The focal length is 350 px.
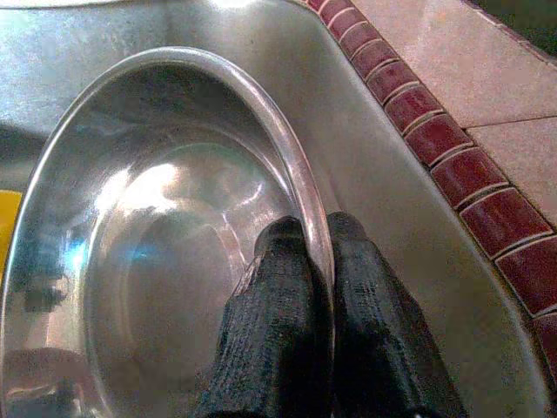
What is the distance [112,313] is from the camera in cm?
16.5

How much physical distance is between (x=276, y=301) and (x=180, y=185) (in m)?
0.106

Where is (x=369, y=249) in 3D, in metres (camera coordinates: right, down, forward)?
(0.019, 0.009, 0.072)

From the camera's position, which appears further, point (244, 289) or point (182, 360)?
point (182, 360)

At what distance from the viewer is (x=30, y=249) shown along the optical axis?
163mm

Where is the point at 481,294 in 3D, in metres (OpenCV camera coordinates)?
(0.062, 0.027, 0.105)

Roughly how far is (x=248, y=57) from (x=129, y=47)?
3.29 inches

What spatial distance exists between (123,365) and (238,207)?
0.092 m

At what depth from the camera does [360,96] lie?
0.157 meters

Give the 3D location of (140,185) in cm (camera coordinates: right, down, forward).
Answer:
(-6.6, -0.9, 16.7)

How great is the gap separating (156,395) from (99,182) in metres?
0.100

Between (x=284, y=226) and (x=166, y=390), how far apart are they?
103 millimetres

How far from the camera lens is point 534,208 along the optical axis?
10.8 centimetres

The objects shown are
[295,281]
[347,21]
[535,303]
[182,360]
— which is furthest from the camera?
[347,21]

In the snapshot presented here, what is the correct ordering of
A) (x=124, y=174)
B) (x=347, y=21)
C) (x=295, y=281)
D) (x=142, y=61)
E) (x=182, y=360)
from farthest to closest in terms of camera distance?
(x=347, y=21) → (x=124, y=174) → (x=182, y=360) → (x=142, y=61) → (x=295, y=281)

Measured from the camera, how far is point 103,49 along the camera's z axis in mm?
241

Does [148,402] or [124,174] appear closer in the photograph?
[148,402]

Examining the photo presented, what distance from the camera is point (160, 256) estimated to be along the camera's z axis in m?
0.157

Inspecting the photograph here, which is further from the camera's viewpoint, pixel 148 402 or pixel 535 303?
pixel 148 402

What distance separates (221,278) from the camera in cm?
13.2

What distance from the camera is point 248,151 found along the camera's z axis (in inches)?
4.91

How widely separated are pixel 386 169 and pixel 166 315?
4.38 inches

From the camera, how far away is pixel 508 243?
104mm
